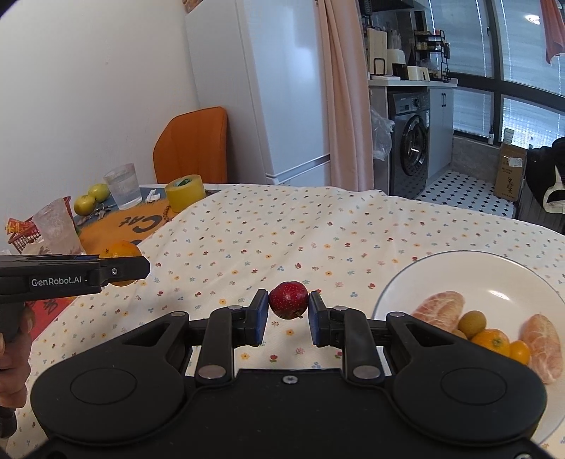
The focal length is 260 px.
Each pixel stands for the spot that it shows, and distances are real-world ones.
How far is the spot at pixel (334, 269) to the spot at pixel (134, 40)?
137.1 centimeters
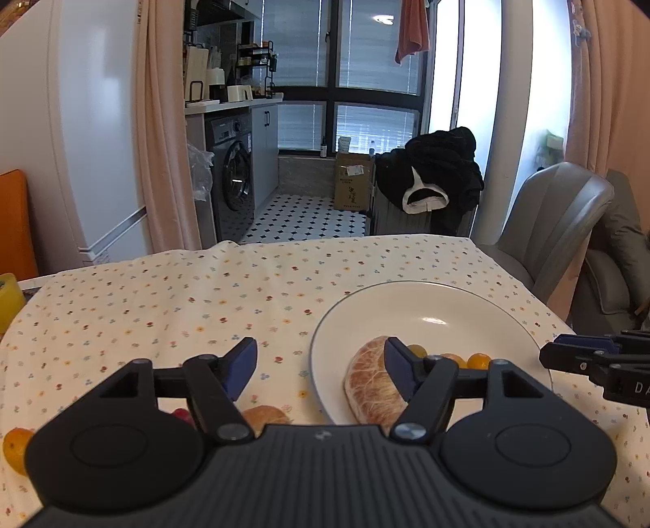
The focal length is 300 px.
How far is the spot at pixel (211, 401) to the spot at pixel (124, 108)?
107.1 centimeters
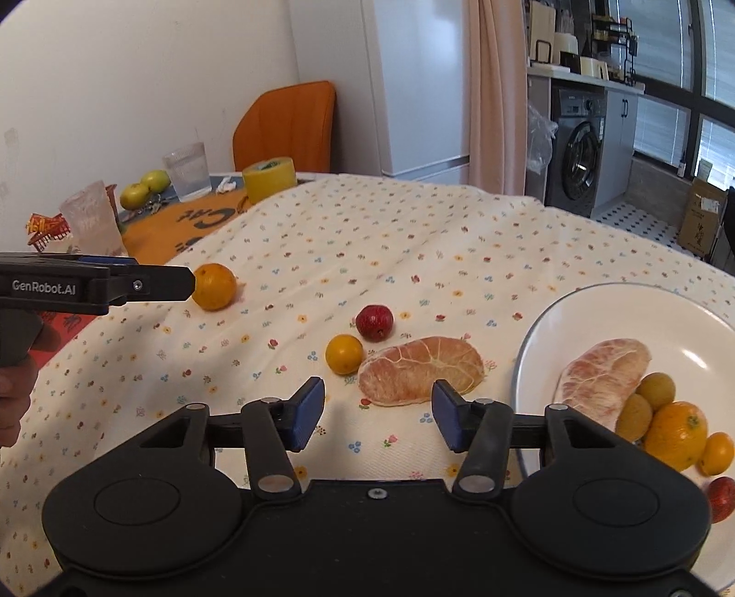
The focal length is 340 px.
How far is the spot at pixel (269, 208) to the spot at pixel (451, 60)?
83.0 centimeters
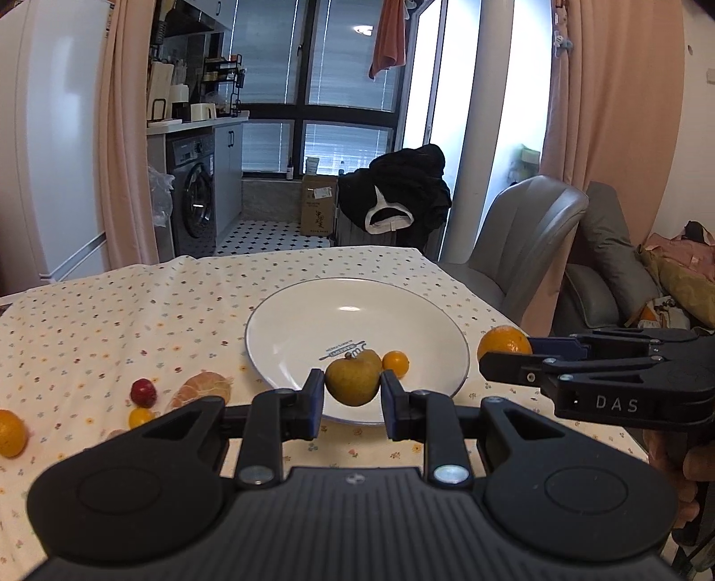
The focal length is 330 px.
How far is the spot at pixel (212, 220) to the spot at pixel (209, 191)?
20.5 centimeters
